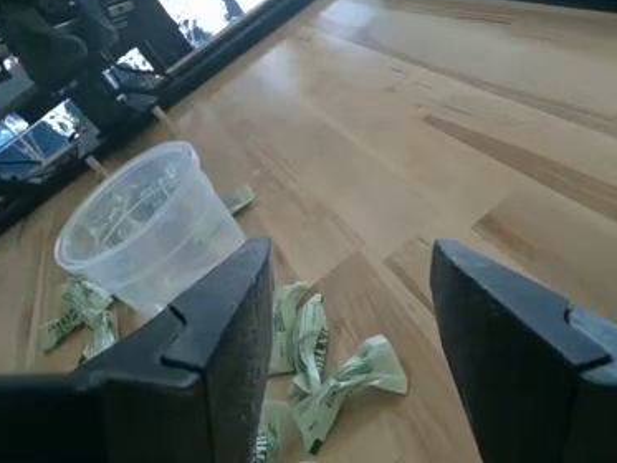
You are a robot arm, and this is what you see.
estimated depth of the green-and-white packet at x=371, y=369 (metres) ... 0.24
estimated depth of the round plastic cup at x=151, y=232 (metres) ... 0.28
the green-and-white packet at x=371, y=369 lateral position vs fingertips (metres; count left as positive) ... -0.02
